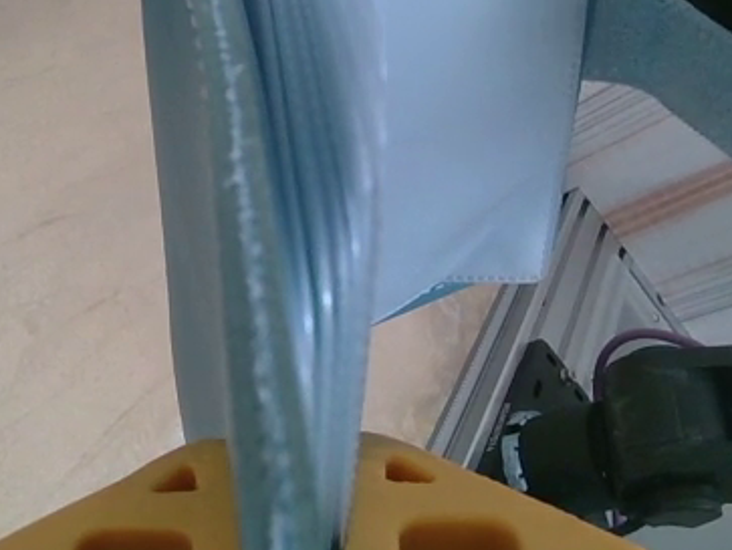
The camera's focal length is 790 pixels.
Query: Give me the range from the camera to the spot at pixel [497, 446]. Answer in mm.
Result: 524
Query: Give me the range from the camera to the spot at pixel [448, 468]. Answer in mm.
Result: 87
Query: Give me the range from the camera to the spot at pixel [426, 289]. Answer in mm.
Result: 163
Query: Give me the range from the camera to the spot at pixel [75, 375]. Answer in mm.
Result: 339
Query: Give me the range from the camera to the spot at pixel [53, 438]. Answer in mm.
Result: 323
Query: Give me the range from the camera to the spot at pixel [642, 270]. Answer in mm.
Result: 789
